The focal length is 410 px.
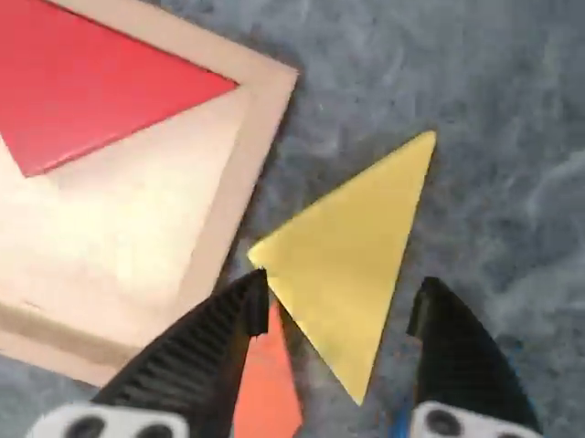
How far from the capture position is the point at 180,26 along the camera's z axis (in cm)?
11.3

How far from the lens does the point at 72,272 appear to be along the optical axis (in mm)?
138

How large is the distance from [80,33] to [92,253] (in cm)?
6.7

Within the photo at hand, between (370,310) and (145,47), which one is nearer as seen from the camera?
(145,47)

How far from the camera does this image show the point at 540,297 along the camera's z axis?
0.14 metres

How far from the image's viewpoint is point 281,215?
0.14 meters

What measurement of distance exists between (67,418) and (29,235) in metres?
0.09

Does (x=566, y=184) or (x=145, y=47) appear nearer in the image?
(x=145, y=47)

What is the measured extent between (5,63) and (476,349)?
14.4 cm

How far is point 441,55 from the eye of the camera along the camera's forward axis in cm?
12.5

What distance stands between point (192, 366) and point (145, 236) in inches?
2.42

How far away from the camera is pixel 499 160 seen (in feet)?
0.43

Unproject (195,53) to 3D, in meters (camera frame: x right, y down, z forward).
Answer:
(-0.029, -0.046, 0.115)

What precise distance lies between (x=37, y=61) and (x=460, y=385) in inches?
5.29

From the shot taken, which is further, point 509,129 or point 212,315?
point 509,129

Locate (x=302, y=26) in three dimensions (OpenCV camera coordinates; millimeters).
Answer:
(0, -57, 122)

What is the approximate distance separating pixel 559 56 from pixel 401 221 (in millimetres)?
69

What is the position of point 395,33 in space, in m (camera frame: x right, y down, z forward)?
(0.028, -0.055, 0.123)

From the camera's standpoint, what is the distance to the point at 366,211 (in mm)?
129

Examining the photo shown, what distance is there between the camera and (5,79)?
0.12m

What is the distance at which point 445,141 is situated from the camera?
0.429 feet
